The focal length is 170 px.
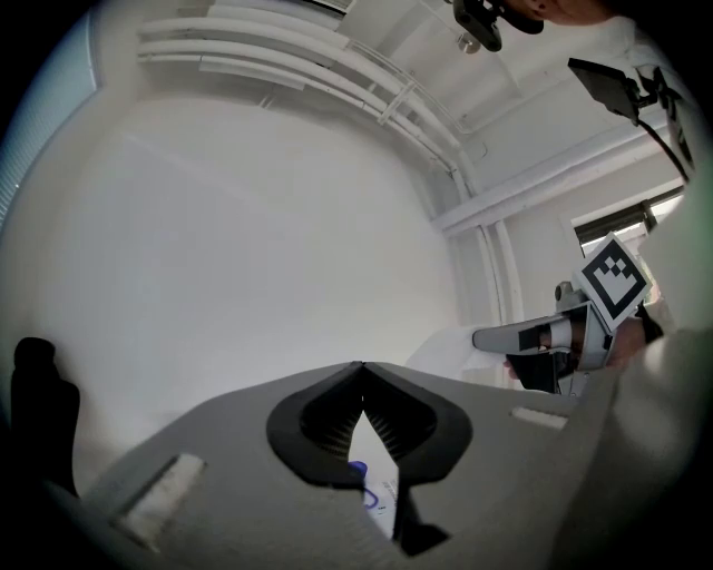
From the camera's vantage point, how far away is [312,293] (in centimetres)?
71.5

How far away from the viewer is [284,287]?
65.5cm

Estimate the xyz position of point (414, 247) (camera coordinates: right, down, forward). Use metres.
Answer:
(0.422, -0.259, 1.213)

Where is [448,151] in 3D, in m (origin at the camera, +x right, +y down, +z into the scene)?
(0.943, -1.374, 1.382)

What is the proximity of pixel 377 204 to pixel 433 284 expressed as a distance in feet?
2.418

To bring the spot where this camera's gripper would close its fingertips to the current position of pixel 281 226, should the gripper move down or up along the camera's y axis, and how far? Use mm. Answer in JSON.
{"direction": "up", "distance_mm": 306}

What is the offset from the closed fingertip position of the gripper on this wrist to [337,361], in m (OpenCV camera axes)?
(-0.104, 0.298, 0.590)

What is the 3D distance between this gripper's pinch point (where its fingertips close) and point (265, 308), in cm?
61.1

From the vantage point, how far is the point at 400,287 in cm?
102.4

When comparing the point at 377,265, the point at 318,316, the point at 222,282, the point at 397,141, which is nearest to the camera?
the point at 222,282

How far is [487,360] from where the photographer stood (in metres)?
0.157

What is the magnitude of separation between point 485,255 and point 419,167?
1263mm

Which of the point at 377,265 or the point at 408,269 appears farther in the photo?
the point at 408,269

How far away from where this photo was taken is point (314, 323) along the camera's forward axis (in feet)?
2.264

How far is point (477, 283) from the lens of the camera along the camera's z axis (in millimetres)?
1490

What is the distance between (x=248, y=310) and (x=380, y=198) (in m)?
1.072

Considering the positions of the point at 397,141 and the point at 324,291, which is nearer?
the point at 324,291

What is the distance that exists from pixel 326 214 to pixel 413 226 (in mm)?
751

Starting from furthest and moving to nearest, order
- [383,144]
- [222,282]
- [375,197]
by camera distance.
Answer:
[383,144], [375,197], [222,282]

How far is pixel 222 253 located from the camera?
0.542 m

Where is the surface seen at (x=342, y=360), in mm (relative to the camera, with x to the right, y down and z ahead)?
(-73, 354, 716)

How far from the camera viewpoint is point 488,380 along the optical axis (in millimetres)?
1250

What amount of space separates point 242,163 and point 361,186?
2.413 feet

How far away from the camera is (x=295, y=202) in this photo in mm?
766

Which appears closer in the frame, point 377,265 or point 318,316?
point 318,316

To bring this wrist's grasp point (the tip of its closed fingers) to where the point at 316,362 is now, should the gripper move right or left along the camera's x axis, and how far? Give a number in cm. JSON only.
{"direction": "left", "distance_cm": 18.3}

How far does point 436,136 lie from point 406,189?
776 millimetres
